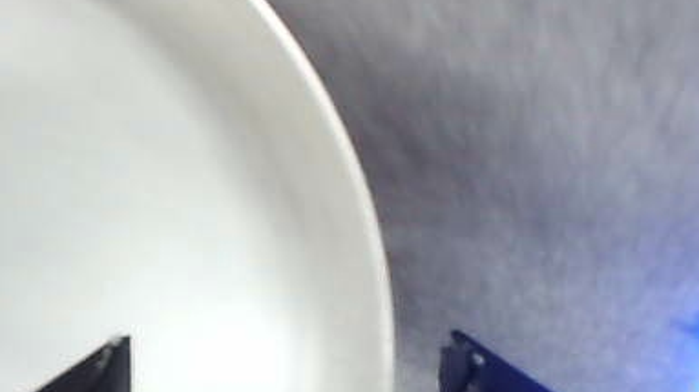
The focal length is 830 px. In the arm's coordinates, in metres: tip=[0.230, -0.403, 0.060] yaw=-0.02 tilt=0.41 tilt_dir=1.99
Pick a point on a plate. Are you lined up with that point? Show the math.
Plate: pixel (10, 128)
Where the gripper would land: (327, 322)
Error right in the picture ≈ -0.075 m
Error up in the picture ≈ 0.044 m
Picture right, in the arm's axes = (cos(yaw), sin(yaw)) = (cos(-0.02), sin(-0.02)) = (1.000, -0.020)
Picture up, in the arm's axes = (-sin(yaw), cos(yaw)) = (0.020, 1.000)
Move = error right * picture right + error up * picture up = -0.075 * (1.000, -0.020) + 0.044 * (0.020, 1.000) = (-0.074, 0.045) m
Goal = tip + move = (0.230, -0.403) + (-0.074, 0.045) = (0.156, -0.358) m
Length of the move = sqrt((-0.074)^2 + 0.045^2) = 0.087 m
Lined up (within 0.02 m)? 0.087 >= 0.02, so no
